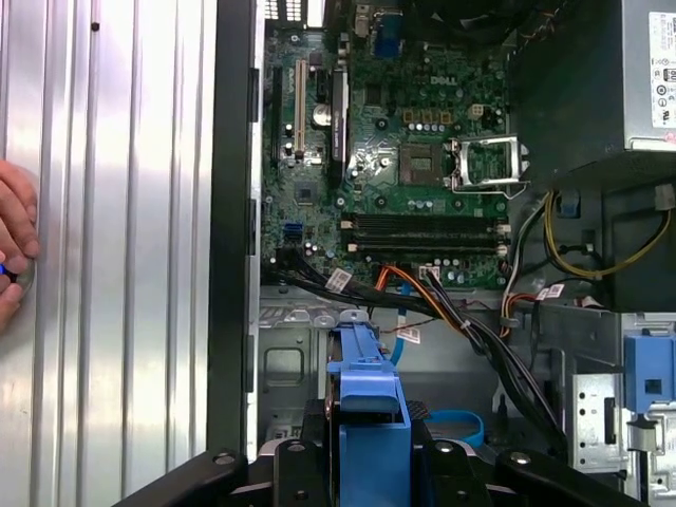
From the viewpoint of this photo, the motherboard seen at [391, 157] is 40 cm away.
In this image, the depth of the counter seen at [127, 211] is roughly 40 cm.
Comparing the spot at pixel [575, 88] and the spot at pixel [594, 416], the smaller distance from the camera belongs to the spot at pixel [594, 416].
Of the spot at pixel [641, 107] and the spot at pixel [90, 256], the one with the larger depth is the spot at pixel [90, 256].
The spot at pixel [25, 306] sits 39 cm from the camera.
